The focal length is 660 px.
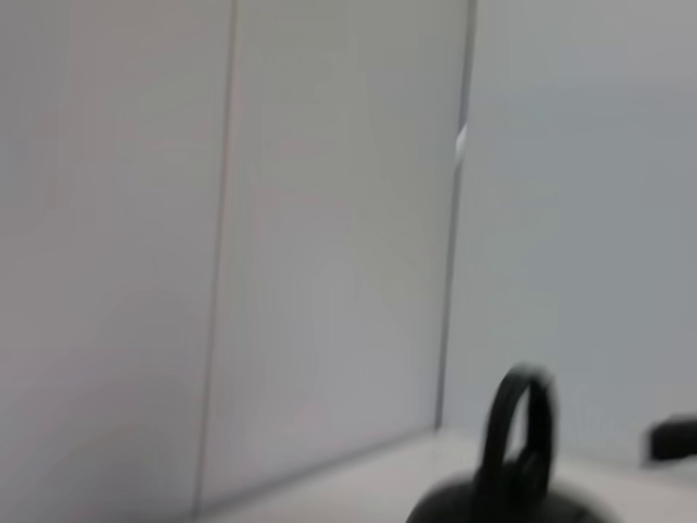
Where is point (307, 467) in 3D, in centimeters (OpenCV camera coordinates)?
(-3.4, 20.7, 67.6)

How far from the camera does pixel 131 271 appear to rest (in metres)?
0.49

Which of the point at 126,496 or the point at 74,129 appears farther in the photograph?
the point at 126,496

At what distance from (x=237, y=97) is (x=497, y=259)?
17.07 inches

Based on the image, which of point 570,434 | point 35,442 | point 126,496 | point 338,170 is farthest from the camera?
point 570,434

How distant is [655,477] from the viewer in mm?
748

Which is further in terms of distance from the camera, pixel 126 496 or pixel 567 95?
pixel 567 95

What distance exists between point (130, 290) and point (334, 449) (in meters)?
0.32

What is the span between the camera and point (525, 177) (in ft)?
2.75

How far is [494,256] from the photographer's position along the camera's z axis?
2.816 feet

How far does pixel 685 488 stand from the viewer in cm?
71.7

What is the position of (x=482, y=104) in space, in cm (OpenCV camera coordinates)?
(18.6, -21.1, 87.6)

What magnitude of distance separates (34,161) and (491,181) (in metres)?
0.59

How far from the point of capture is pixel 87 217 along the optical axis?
46.2cm

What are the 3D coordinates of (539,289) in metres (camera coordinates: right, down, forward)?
(0.246, 0.031, 0.825)

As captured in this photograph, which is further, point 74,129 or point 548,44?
point 548,44

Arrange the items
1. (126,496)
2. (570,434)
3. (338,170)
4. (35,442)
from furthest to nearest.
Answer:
1. (570,434)
2. (338,170)
3. (126,496)
4. (35,442)

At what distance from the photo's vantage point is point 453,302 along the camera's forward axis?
0.89m

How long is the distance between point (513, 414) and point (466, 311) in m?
0.53

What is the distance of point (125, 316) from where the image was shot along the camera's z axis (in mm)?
492

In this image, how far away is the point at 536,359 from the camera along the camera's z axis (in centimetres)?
82.6

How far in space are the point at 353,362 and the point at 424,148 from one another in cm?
27.9

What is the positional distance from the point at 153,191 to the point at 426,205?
0.41 m
